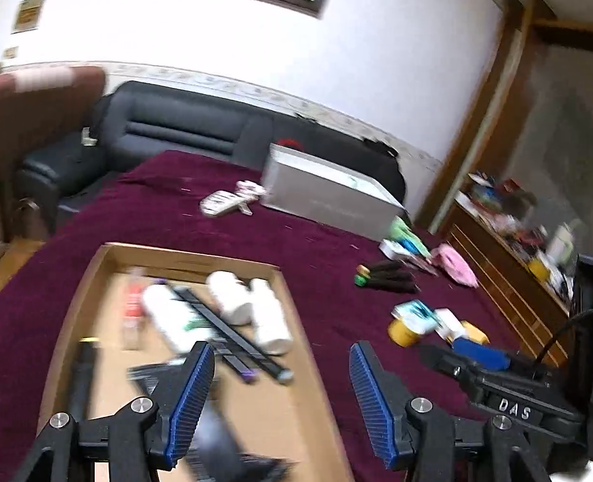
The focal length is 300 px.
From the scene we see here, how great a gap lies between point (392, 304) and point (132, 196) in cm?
44.8

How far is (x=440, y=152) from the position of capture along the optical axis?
5.651 ft

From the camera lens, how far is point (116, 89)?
118.9cm

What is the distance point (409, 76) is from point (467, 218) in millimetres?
902

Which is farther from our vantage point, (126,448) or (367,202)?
(367,202)

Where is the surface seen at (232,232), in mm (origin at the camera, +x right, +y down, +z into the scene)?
(-98, -14, 444)

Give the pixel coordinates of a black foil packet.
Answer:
(225, 457)

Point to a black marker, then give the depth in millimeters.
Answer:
(82, 380), 157 millimeters

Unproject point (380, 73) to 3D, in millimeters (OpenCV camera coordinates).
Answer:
(498, -991, 1476)

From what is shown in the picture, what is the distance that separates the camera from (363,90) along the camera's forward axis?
152.9 cm

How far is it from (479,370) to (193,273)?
0.281m

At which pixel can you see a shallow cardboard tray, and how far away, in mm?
(299, 421), 211 mm

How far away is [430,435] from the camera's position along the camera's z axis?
0.059m

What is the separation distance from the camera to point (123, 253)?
26.7cm

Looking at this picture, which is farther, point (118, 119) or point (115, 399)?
point (118, 119)

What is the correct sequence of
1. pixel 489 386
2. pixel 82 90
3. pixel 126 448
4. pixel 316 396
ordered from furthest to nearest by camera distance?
pixel 82 90
pixel 316 396
pixel 489 386
pixel 126 448

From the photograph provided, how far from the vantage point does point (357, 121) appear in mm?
1619

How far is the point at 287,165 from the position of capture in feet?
1.738

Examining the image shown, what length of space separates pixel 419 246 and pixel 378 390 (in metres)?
0.665

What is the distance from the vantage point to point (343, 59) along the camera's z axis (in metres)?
1.442

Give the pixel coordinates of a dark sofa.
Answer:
(182,127)
